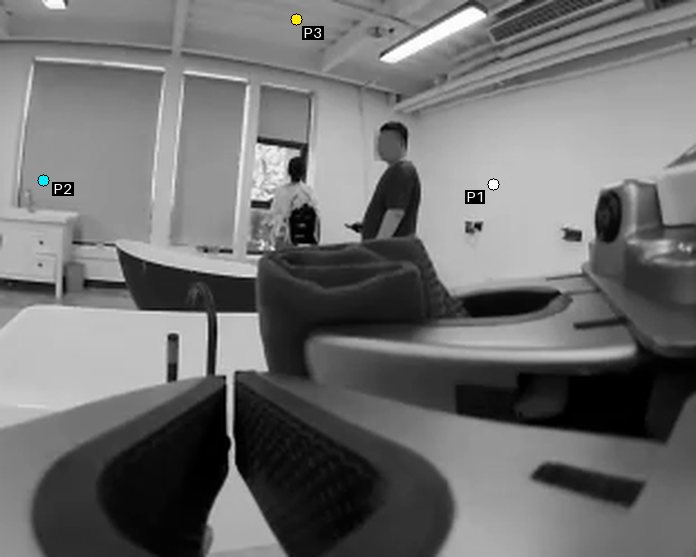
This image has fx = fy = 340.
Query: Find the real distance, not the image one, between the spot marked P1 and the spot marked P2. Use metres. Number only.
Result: 4.87
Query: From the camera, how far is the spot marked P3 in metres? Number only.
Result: 2.66
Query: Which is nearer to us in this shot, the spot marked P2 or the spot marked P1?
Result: spot marked P2
